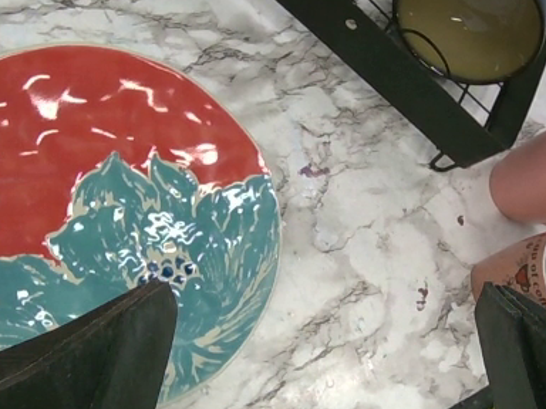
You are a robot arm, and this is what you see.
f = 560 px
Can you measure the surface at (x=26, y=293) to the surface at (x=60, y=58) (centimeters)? 13.4 cm.
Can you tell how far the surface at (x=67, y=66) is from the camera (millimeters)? 344 mm.
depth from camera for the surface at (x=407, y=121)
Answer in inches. 18.7 in.
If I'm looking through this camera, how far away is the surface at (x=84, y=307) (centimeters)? 32.7 cm.
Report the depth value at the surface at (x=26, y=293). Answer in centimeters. 31.7 cm.
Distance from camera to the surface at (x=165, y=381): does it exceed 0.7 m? No.
